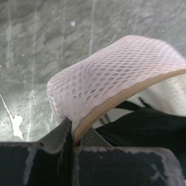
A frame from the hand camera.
Is the gap between the camera and pixel 33,90 smaller than 300 mm?
Answer:
Yes
Of pixel 26,45 and pixel 91,51, which lies nearer to the camera?
Answer:
It's pixel 26,45.
Estimate depth: pixel 3,145.
Answer:
It's roughly 34 mm from the lens.
From this vantage point, how far off is pixel 28,136?
Answer:
I'd estimate 225 mm.
